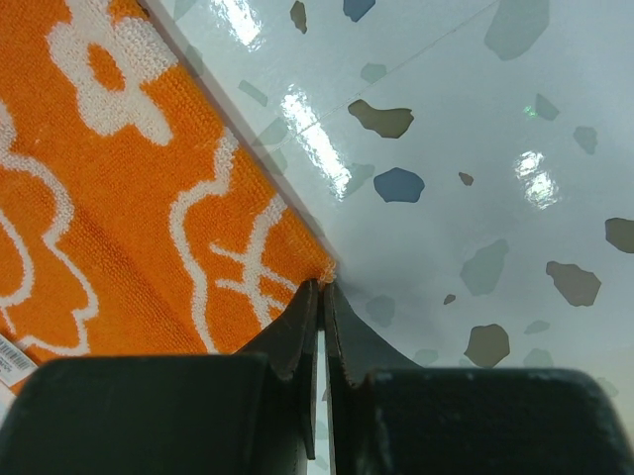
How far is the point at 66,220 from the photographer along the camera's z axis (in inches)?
6.21

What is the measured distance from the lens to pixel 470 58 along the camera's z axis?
0.344ft

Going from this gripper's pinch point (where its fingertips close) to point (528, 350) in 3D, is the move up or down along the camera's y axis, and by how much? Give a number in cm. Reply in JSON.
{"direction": "down", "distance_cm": 2.2}

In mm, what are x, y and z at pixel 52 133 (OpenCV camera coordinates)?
(-101, -41, 142)

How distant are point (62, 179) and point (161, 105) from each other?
58 mm

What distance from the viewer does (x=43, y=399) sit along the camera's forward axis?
0.104ft

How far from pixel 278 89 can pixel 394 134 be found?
0.039 metres

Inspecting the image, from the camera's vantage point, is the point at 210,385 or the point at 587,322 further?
the point at 587,322

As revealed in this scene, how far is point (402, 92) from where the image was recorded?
113 millimetres

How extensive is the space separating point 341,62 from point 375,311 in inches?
3.50

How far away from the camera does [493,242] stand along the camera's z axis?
127 mm

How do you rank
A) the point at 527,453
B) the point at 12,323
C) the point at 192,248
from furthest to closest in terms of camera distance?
1. the point at 12,323
2. the point at 192,248
3. the point at 527,453

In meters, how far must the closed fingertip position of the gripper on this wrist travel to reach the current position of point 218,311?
0.045

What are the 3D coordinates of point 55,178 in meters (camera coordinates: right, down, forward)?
(-0.105, -0.025, 0.151)

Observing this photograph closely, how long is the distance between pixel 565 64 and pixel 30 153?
0.599 ft

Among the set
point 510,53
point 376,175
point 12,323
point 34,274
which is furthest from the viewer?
point 12,323

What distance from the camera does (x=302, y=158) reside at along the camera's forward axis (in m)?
0.130

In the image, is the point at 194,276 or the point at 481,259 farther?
the point at 194,276

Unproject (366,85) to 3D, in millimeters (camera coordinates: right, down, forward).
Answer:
(12, -47, 114)

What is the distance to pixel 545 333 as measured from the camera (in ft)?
0.451

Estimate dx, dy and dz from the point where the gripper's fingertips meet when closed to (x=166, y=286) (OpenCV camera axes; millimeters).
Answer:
(-65, 0, 13)

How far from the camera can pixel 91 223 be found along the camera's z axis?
0.157m

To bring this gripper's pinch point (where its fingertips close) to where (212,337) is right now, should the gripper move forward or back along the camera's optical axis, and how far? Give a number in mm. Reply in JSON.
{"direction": "forward", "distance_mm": 20}

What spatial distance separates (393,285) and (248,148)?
71 mm

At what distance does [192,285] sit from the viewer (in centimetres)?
15.9

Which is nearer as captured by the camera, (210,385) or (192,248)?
(210,385)

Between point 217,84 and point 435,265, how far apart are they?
95 mm
